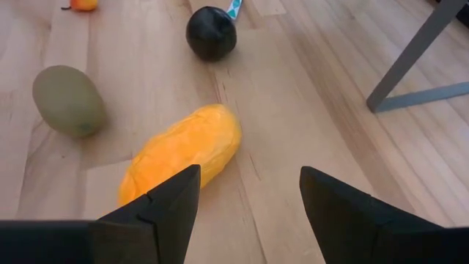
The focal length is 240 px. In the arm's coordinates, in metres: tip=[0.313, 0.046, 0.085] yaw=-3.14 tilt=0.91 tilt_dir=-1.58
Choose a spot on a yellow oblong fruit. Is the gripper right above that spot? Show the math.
Yellow oblong fruit: at (201, 140)
Where the gripper would land: (243, 219)
Offset right in the image ~ -0.034 m
Offset up in the image ~ 0.047 m
Image right, in the arm's axes = (cos(yaw), sin(yaw)) = (cos(-3.14), sin(-3.14)) = (-1.000, -0.002)
Image up, in the arm's axes = (-sin(yaw), cos(yaw)) = (0.002, -1.000)
Move = offset right * image right + offset up * image up = -0.034 * (-1.000, -0.002) + 0.047 * (0.002, -1.000) = (0.034, -0.047) m
Goal = tip + move = (0.313, 0.046) + (0.034, -0.047) = (0.347, -0.001) m
Length of the move = sqrt(0.034**2 + (-0.047)**2) = 0.058 m
Lined up (within 0.02 m)? 0.058 >= 0.02, so no
